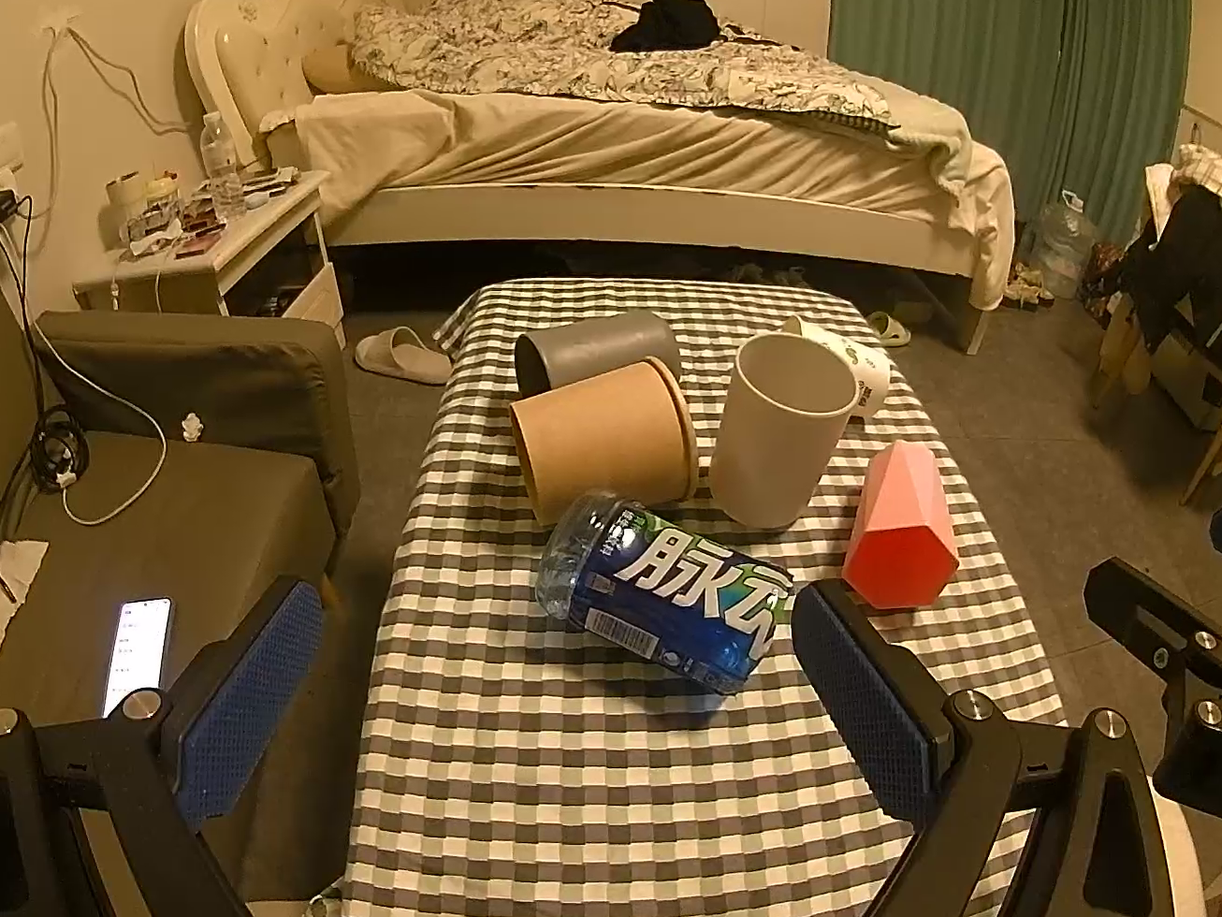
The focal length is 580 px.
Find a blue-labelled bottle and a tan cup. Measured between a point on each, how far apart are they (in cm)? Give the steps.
Blue-labelled bottle: at (693, 604), depth ≈ 22.9 cm
Tan cup: at (615, 431), depth ≈ 29.9 cm
Offset across the image ≈ 7.6 cm
Depth offset = 29.9 - 22.9 = 7.0 cm
Total distance = sqrt(offset across the image^2 + depth offset^2) = sqrt(7.6^2 + 7.0^2) = 10.3 cm
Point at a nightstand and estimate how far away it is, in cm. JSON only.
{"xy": [272, 279], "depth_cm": 121.8}
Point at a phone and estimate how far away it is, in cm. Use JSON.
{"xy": [142, 630], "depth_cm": 45.6}
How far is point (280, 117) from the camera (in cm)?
116.5
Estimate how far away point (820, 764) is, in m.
0.220
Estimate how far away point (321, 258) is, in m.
1.242
